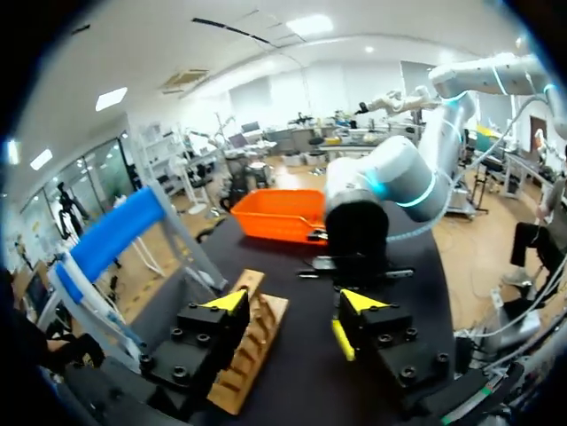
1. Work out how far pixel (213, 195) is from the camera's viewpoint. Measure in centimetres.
312.9cm
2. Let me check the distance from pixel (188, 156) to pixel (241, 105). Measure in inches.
98.0in
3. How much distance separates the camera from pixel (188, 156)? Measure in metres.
4.095m
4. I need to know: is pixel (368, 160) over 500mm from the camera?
nope
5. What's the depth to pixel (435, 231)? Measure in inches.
56.3in
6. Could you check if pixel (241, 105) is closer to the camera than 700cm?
yep
